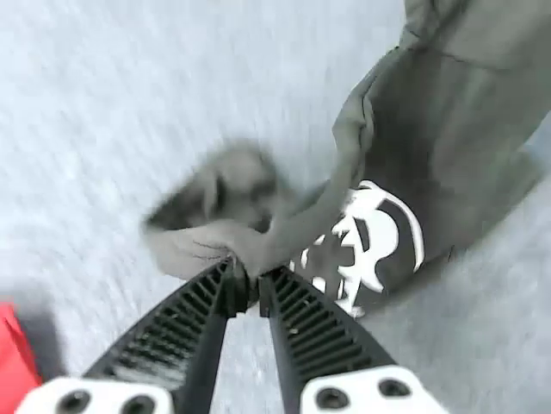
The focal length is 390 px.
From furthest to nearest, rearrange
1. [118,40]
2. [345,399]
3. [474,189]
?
[118,40]
[474,189]
[345,399]

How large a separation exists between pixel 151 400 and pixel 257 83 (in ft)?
1.191

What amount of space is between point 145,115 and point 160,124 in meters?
0.021

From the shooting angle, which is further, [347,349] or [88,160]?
[88,160]

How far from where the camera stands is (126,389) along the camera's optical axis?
7.3cm

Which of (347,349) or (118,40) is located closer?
(347,349)

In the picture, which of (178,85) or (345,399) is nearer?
(345,399)

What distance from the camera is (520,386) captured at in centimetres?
29.7

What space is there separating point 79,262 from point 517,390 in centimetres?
38.5

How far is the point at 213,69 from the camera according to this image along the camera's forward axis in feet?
1.347

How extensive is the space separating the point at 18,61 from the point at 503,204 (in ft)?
1.710

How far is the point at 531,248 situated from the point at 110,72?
0.440m

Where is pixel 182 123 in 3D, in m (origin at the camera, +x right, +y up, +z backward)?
(-0.083, 0.080, -0.400)

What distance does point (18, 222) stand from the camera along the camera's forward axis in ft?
1.296

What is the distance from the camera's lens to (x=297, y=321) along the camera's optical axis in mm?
99

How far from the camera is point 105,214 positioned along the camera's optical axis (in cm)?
38.4

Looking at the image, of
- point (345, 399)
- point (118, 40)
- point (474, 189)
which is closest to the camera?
point (345, 399)

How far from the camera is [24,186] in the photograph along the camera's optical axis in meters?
0.407

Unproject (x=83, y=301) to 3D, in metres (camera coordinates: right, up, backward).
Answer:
(-0.166, -0.091, -0.362)

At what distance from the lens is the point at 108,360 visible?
3.31 inches

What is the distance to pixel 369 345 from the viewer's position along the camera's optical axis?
88 mm

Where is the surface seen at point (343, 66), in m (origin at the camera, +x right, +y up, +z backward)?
(0.078, 0.134, -0.389)

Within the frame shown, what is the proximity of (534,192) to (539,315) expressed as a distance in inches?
3.94
